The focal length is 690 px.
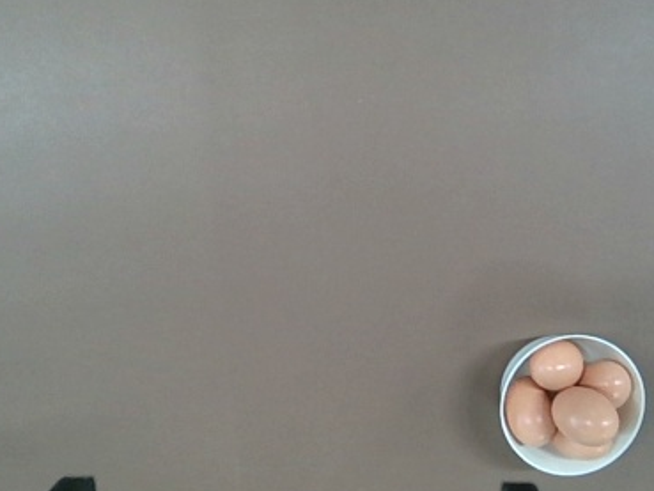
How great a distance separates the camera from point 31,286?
0.58 metres

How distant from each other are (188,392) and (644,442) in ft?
1.32

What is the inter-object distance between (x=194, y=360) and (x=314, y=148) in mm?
207

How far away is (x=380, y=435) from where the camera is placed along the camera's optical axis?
1.950 feet

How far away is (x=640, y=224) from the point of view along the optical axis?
1.870 feet

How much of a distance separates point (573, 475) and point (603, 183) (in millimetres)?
258

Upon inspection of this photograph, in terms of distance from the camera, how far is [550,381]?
1.777 feet

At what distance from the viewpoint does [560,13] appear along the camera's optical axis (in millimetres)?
549

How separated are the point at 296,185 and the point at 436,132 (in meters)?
0.12

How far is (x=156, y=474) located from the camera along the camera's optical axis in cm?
59.9

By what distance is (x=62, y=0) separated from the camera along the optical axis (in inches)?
21.65

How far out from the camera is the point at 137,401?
0.59 meters

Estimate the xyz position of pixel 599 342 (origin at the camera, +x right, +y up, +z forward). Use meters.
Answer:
(0.223, -0.080, 0.552)

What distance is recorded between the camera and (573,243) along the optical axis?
0.57 metres

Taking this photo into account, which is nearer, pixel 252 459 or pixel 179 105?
pixel 179 105

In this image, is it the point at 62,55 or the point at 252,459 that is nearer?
the point at 62,55

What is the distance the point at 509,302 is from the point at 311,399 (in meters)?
0.19

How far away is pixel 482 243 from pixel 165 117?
28.1 cm

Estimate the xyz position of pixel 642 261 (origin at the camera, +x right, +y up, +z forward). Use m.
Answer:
(0.269, -0.014, 0.574)

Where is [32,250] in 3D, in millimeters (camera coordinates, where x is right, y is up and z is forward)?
(-244, -5, 575)

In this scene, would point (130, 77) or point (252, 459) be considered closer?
point (130, 77)
